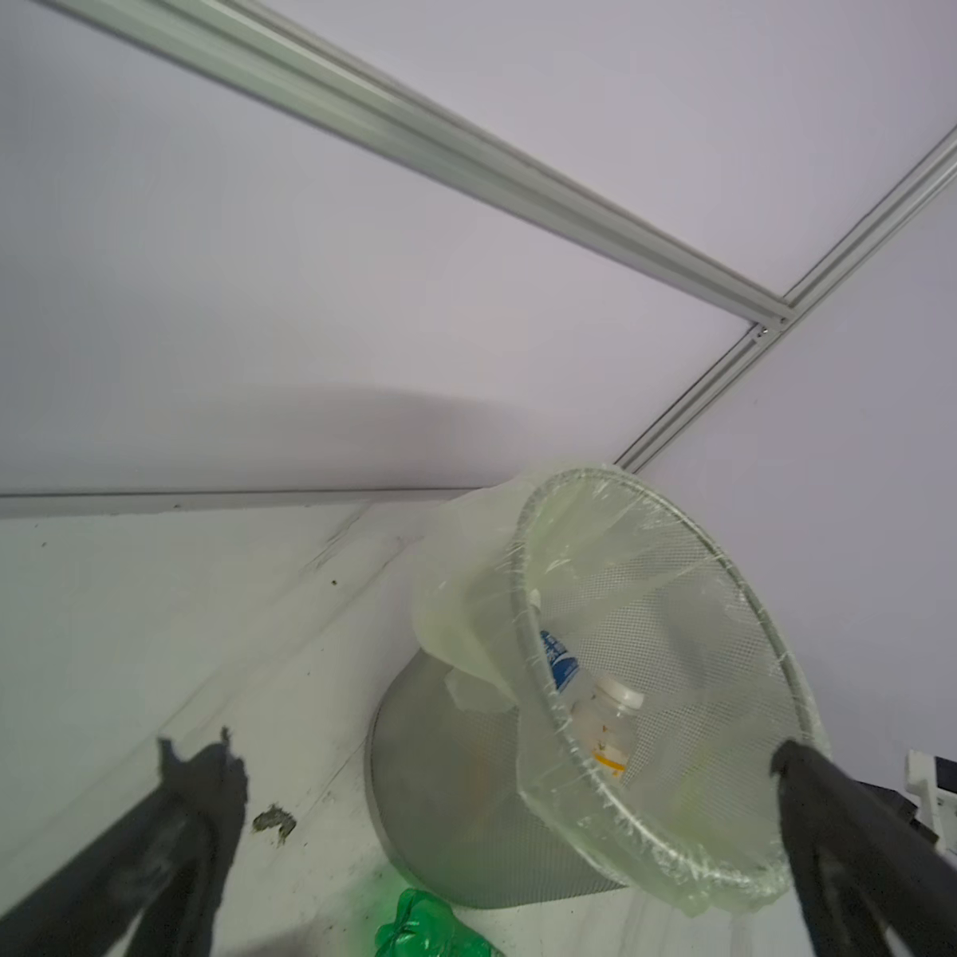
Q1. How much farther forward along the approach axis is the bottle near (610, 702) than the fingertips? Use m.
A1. 0.275 m along the approach axis.

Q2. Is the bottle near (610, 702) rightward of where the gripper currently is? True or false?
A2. True

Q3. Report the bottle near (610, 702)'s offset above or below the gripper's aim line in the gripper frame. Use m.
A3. Go 0.297 m down.

